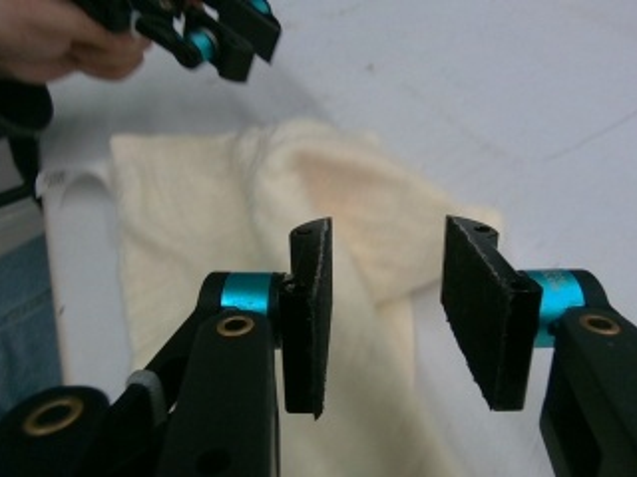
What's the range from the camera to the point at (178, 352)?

about 2.8 inches

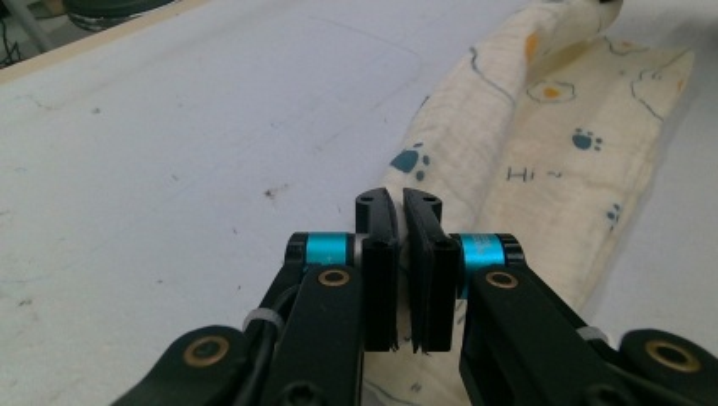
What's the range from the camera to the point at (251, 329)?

about 2.5 inches

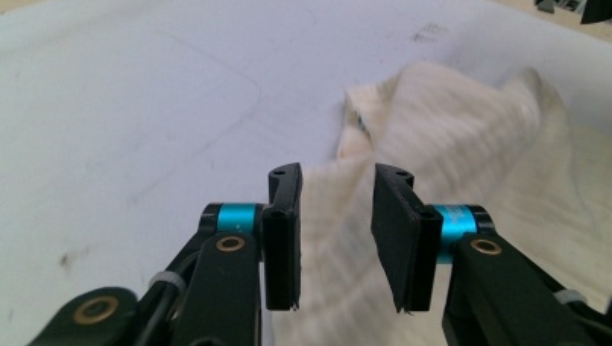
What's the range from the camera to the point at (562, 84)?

about 11.9 inches

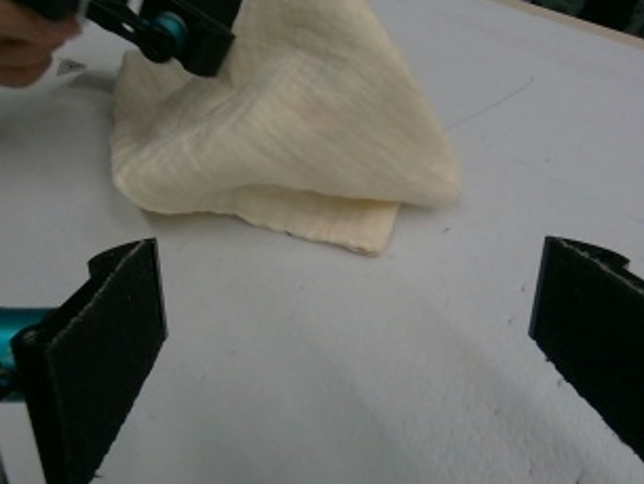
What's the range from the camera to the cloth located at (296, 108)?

about 7.0 inches

